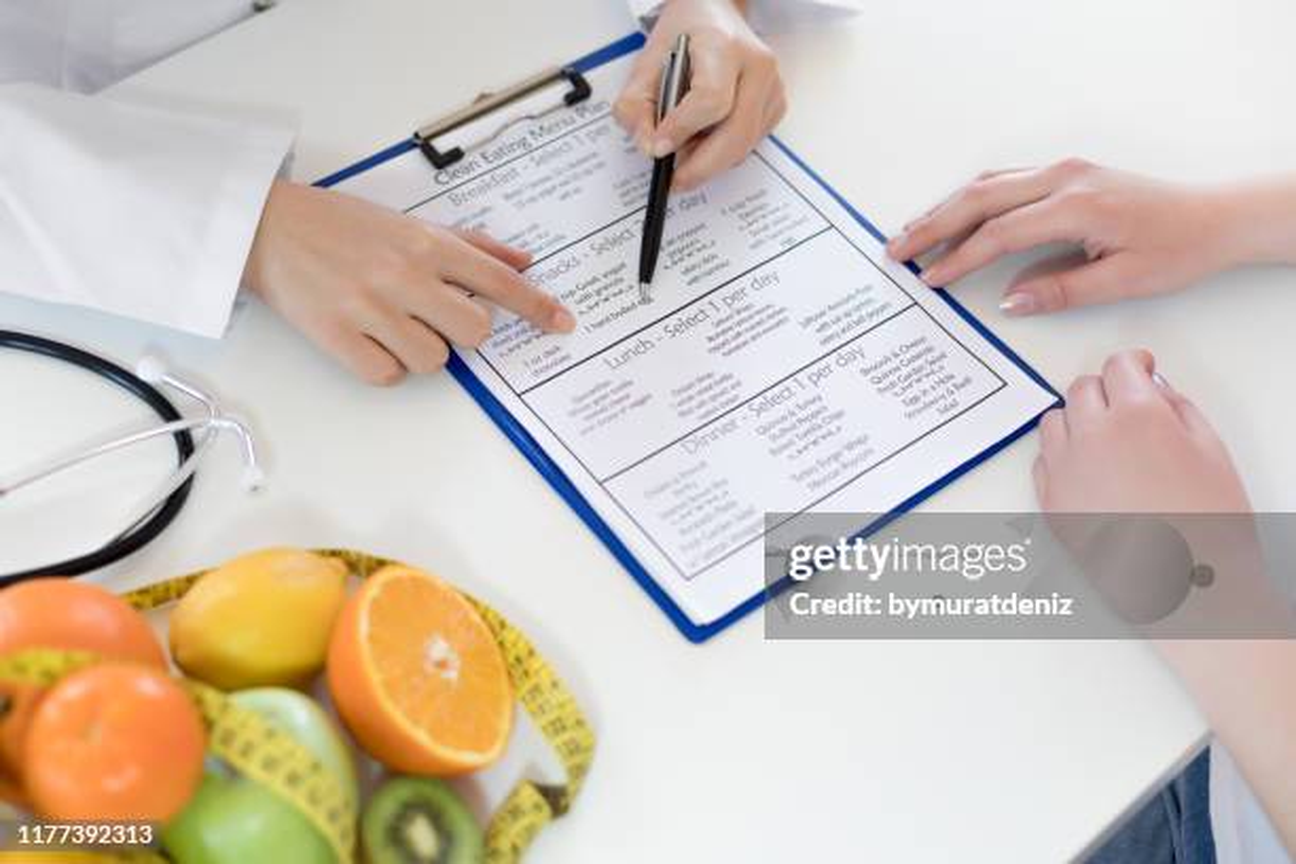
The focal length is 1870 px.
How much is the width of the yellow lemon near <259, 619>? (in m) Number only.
0.057
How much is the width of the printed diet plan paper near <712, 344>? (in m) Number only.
0.196
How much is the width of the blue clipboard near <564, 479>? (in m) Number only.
0.206
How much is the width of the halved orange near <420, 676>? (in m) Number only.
0.088
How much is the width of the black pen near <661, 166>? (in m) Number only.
0.011
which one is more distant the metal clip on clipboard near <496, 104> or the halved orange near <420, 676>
metal clip on clipboard
